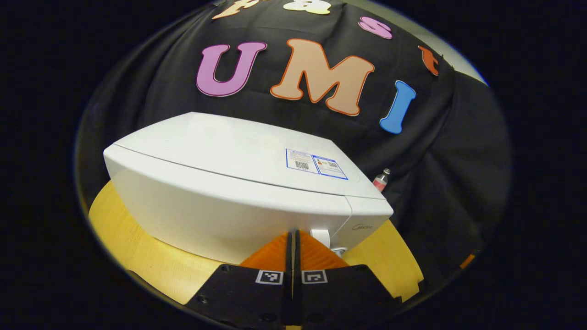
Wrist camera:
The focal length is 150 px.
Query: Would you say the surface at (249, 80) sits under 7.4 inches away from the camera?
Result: no
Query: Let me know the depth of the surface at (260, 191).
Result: 4.7 inches
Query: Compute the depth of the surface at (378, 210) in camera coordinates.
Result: 5.5 inches
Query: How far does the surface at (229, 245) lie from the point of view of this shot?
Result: 5.9 inches
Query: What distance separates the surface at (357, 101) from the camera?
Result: 18.5 inches
